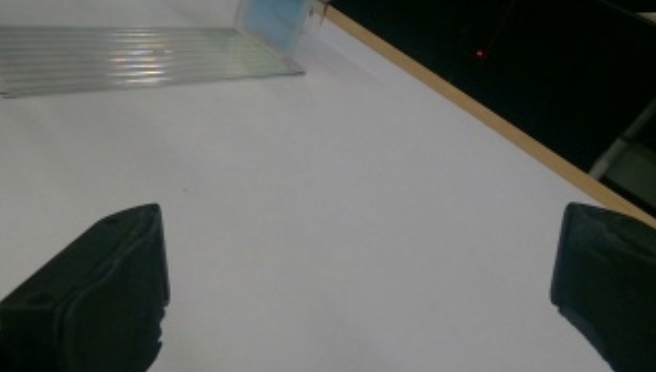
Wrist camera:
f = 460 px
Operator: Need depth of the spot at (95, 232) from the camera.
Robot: approx. 8.1 centimetres
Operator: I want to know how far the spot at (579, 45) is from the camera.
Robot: approx. 154.3 centimetres
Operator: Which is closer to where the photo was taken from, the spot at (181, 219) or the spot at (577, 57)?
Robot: the spot at (181, 219)
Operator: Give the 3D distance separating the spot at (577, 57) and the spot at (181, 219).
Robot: approx. 165.4 centimetres
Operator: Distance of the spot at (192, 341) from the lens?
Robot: approx. 18.6 centimetres
